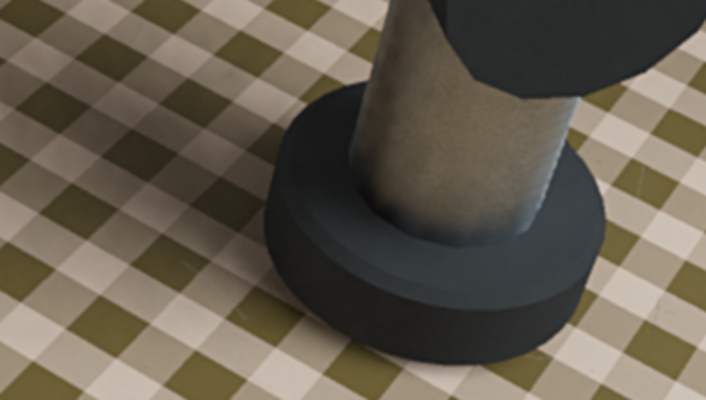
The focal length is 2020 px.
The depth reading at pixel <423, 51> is 62 cm.
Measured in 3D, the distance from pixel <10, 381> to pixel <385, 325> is 12 cm.
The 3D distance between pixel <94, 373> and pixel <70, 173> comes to 9 cm.
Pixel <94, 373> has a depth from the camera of 64 cm.
